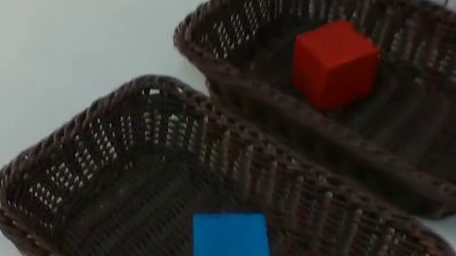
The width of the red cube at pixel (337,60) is 0.075 metres.
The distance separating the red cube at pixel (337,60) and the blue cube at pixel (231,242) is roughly 0.201 metres.
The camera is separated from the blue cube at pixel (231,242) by 0.464 metres.
